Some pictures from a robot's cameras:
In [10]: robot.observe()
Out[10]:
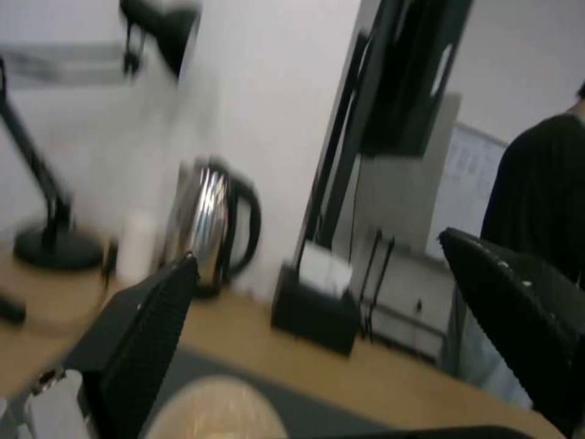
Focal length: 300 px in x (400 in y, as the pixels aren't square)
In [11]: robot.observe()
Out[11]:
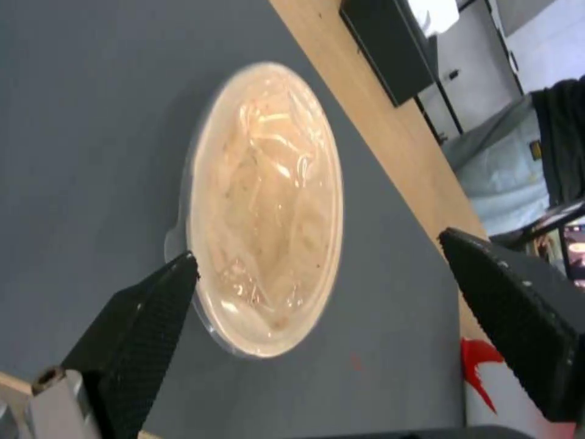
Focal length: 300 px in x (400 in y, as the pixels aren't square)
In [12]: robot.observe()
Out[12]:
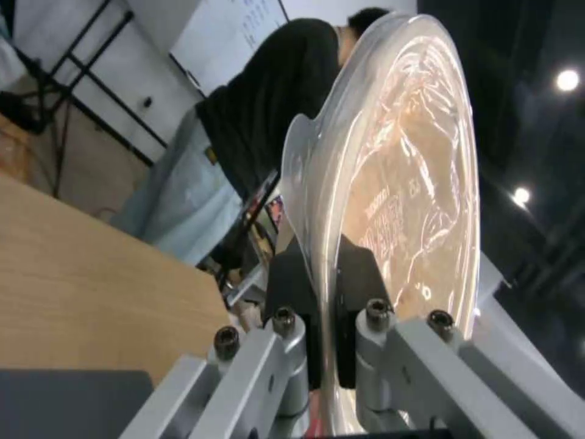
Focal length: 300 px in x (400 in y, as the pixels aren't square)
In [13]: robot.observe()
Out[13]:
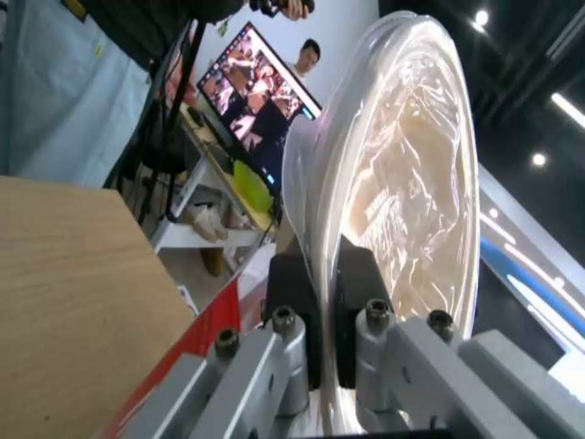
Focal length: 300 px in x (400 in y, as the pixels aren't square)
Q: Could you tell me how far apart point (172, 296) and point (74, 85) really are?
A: 47.3 cm
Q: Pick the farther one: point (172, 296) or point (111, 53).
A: Point (111, 53)
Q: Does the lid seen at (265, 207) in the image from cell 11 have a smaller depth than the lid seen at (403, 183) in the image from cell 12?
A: No
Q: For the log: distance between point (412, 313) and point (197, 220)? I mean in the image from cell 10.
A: 261.5 cm
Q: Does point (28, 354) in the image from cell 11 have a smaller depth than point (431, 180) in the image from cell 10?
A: Yes
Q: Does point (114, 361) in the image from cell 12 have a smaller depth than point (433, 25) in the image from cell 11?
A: Yes
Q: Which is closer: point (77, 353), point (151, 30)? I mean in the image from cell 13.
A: Point (77, 353)
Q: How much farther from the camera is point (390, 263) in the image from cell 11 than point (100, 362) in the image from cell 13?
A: 9.2 cm
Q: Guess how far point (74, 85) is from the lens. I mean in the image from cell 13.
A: 69.9 cm
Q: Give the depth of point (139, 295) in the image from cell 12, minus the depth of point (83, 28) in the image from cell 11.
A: 37.5 cm
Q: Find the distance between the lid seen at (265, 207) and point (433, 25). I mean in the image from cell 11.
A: 47.9 cm
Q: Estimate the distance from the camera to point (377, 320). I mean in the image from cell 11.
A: 42.1 cm
